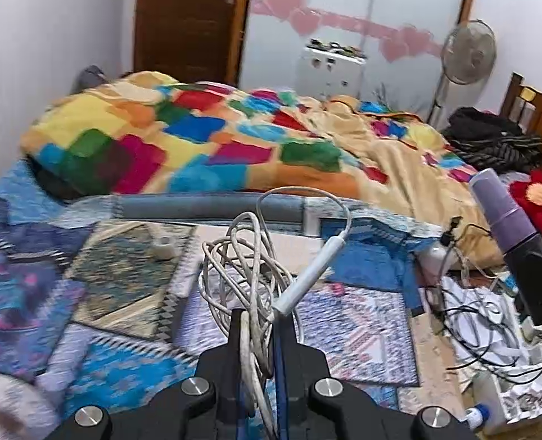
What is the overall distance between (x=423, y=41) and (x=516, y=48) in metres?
0.716

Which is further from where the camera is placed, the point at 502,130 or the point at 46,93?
the point at 46,93

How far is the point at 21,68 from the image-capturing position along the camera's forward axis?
3.937 feet

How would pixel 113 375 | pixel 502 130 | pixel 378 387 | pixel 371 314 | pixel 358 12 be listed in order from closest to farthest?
pixel 113 375
pixel 378 387
pixel 371 314
pixel 502 130
pixel 358 12

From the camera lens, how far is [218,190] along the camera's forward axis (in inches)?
26.31

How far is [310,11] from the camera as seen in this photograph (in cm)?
186.3

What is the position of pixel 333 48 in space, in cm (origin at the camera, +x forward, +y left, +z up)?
(176.4, -35.3, 96.9)

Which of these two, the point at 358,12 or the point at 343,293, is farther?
the point at 358,12

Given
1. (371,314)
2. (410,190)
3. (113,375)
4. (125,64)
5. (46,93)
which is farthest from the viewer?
(125,64)

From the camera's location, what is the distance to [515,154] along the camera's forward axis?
1143 mm

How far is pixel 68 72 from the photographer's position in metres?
1.691

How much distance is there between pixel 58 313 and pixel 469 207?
886mm

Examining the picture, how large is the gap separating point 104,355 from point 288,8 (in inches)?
83.45

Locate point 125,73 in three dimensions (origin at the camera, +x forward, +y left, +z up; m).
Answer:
(2.592, 1.239, 1.265)

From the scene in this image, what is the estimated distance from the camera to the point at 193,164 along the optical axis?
72.2cm

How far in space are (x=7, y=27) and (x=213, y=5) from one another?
1.705 m

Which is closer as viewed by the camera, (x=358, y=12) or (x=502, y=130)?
(x=502, y=130)

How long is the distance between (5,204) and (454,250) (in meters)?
0.897

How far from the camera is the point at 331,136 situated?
1121mm

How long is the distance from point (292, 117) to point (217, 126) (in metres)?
0.295

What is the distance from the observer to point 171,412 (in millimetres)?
71

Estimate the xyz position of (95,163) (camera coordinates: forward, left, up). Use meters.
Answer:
(0.689, 0.386, 0.129)

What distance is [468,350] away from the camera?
1.689 feet
